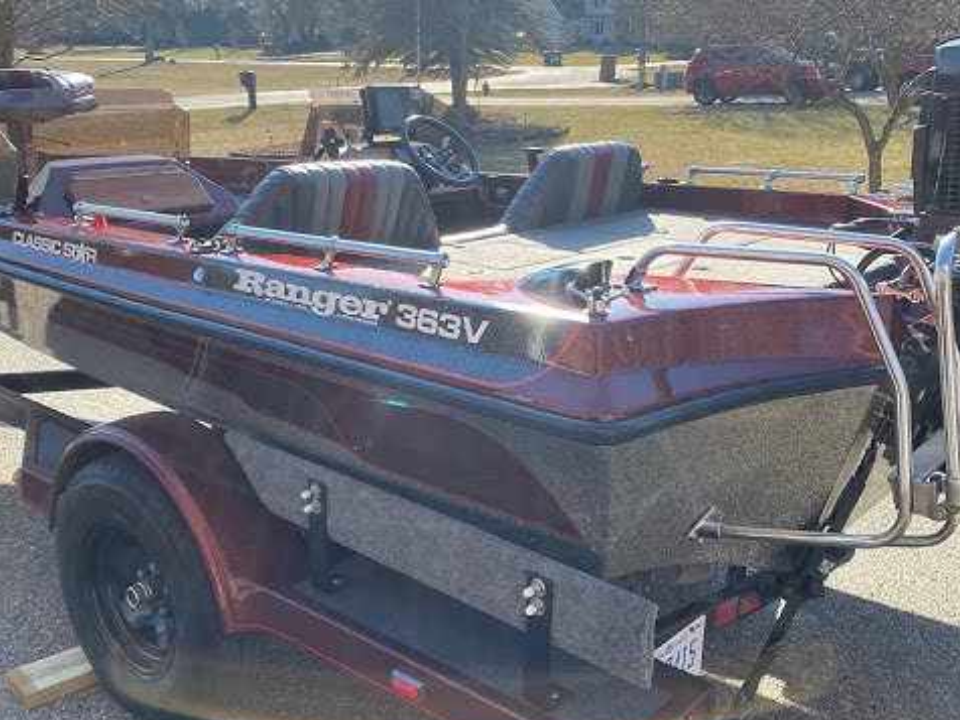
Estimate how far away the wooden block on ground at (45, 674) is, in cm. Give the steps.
Edges: (10, 692), (89, 664)
Physical size: about 24.7 cm
Apparent size = sqrt((89 - 10)^2 + (692 - 664)^2) = 84 px
Focal length: about 1130 px
Depth = focal length * physical size / apparent size = 1130 * 24.7 / 84 = 332.3 cm
